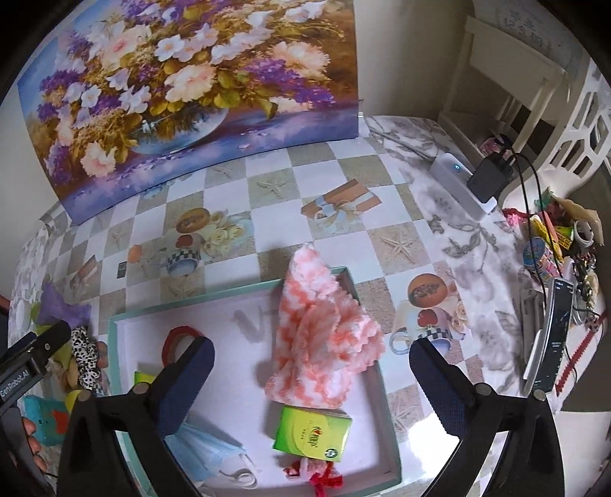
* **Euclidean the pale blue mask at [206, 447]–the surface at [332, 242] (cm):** 26.3
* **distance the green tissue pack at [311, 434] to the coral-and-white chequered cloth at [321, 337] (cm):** 9.2
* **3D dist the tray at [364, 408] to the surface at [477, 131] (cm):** 66.5
